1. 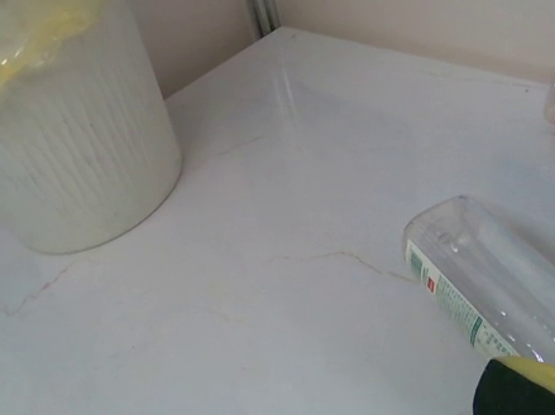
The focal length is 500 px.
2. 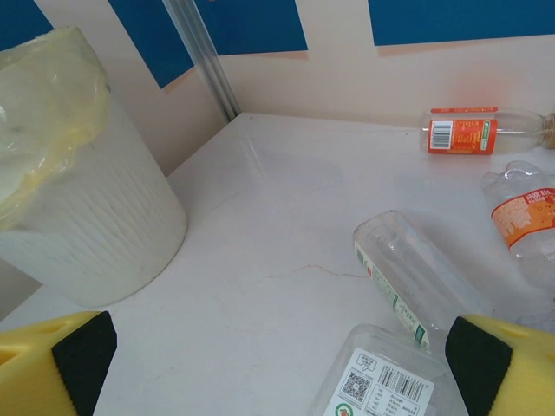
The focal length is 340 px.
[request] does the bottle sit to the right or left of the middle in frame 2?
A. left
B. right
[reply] B. right
